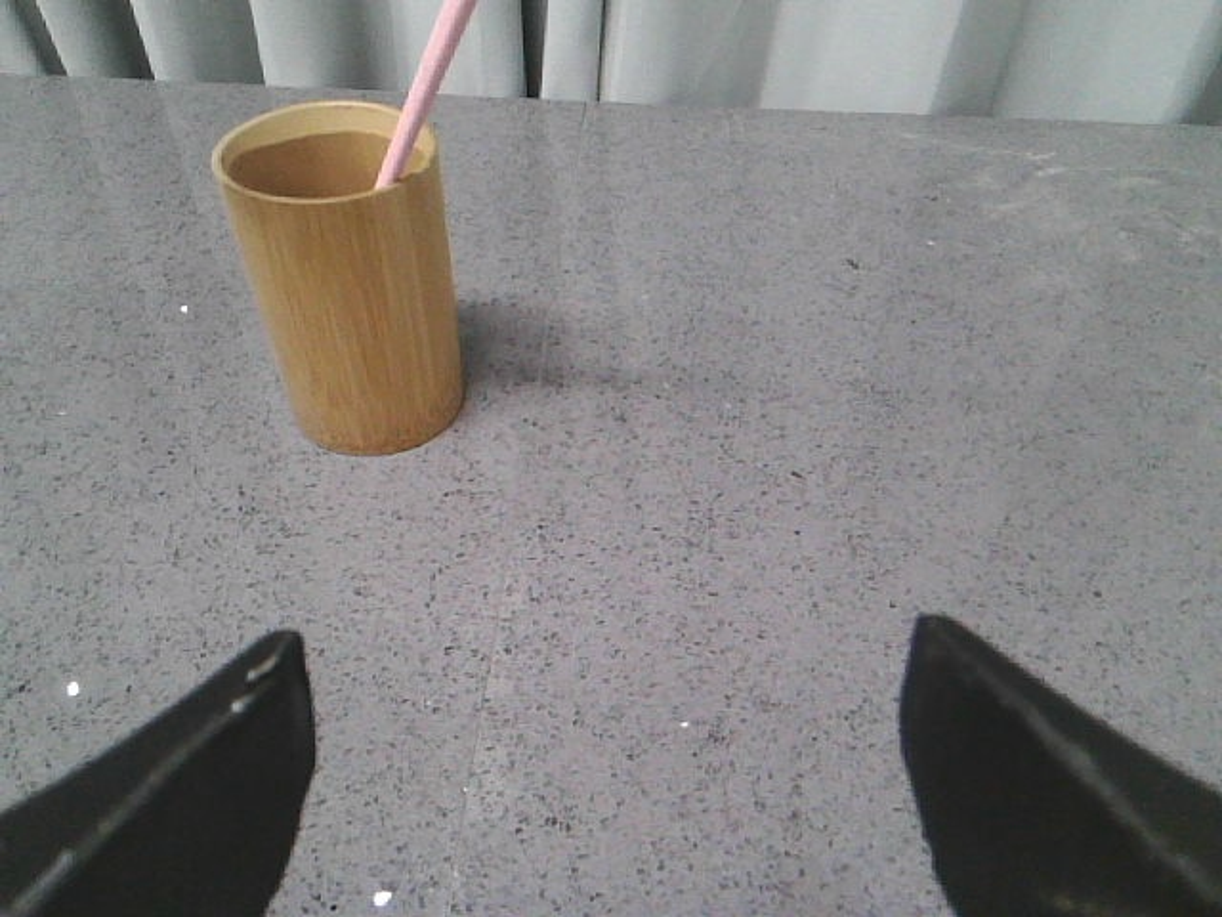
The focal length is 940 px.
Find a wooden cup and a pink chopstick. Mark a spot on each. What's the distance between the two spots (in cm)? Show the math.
Wooden cup: pixel (346, 258), depth ≈ 34.3 cm
Pink chopstick: pixel (401, 138), depth ≈ 32.5 cm
Offset in the image plane ≈ 4.5 cm
Depth offset = 34.3 - 32.5 = 1.8 cm
Distance = sqrt(offset in the image plane^2 + depth offset^2) = sqrt(4.5^2 + 1.8^2) = 4.8 cm
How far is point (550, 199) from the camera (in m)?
0.581
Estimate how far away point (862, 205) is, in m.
0.582
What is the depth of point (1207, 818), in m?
0.072
